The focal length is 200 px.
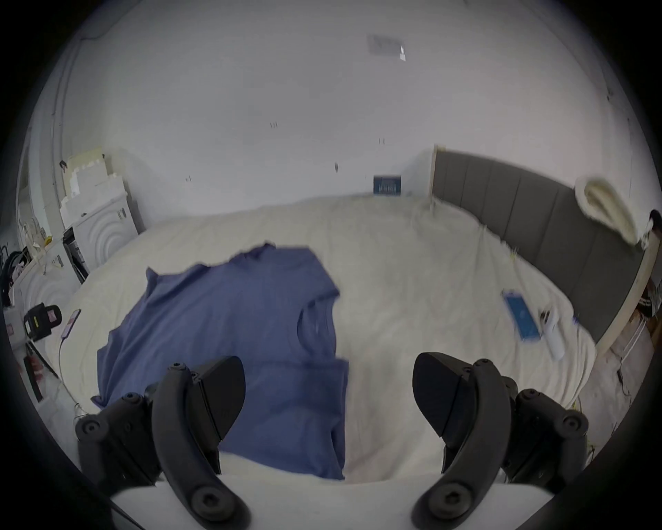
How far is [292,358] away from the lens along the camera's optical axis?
0.990ft

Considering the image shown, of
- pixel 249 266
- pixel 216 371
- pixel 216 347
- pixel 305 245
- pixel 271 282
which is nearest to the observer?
pixel 216 371

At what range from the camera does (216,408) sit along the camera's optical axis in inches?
2.45

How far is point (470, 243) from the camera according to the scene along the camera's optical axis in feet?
1.784

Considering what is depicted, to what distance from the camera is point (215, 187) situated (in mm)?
1060

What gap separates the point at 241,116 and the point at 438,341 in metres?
1.340

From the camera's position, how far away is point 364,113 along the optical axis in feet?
2.874

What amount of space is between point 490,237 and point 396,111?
2.851 ft

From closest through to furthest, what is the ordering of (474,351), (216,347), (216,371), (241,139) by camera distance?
(216,371)
(474,351)
(216,347)
(241,139)

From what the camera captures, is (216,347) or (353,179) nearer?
(216,347)

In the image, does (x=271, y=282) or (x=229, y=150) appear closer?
(x=271, y=282)

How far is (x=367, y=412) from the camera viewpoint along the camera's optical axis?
22.6 centimetres

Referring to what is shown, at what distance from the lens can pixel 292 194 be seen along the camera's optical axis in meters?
1.126

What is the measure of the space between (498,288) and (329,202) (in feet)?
2.839

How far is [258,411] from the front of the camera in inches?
8.41

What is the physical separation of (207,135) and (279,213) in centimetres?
74.0

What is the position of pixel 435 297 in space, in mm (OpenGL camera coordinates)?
(232, -71, -393)

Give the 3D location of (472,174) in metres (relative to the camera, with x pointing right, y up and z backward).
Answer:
(0.608, 0.391, -0.638)

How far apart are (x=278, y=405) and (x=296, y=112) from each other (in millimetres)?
1230

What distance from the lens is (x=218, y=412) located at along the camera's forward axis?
6.2cm

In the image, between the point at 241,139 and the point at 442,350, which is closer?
the point at 442,350

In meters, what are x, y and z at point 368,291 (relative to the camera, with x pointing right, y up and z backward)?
(0.084, -0.058, -0.431)

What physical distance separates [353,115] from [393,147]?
0.298 meters
